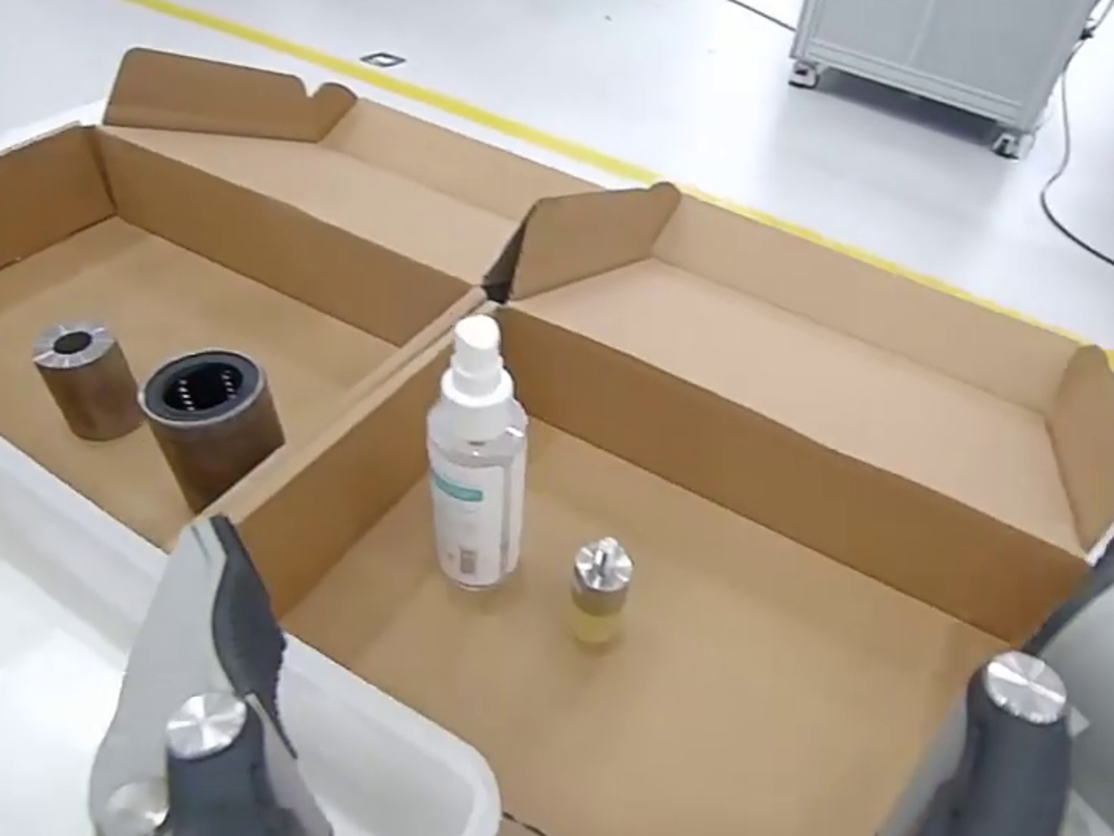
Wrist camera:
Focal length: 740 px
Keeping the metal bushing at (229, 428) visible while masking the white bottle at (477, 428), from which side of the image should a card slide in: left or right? right
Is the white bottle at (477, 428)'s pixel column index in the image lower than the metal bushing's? no
